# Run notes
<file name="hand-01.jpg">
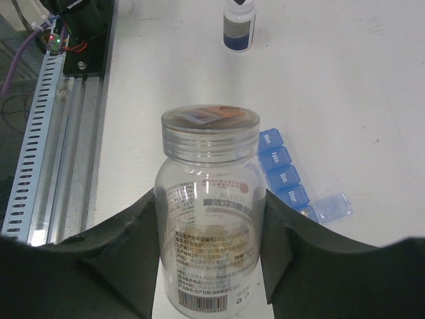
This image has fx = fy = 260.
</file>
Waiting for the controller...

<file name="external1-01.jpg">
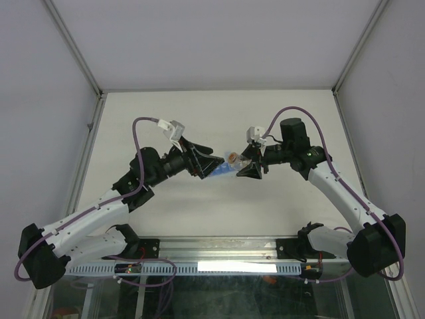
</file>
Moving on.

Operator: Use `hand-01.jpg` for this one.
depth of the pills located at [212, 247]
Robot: 10.3 centimeters
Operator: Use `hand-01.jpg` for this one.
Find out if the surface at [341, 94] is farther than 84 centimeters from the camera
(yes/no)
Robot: no
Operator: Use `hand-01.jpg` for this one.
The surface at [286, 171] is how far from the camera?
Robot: 34.0 centimeters
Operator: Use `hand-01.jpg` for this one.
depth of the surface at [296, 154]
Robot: 37.2 centimeters
